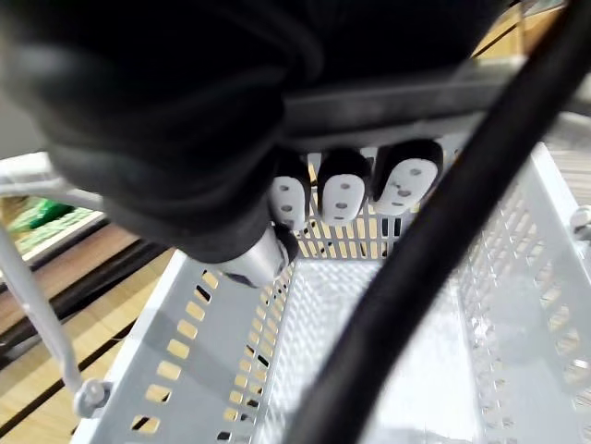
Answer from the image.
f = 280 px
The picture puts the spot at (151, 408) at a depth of 15.8 centimeters.
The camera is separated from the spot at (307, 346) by 32.9 centimeters.
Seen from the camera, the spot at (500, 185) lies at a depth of 5.0 centimeters.
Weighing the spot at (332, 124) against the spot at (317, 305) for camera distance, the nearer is the spot at (332, 124).
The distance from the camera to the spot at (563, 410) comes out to 13.3 centimeters.
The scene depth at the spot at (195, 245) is 7.3 centimeters.
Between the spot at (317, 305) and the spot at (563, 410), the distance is 24.3 centimeters.
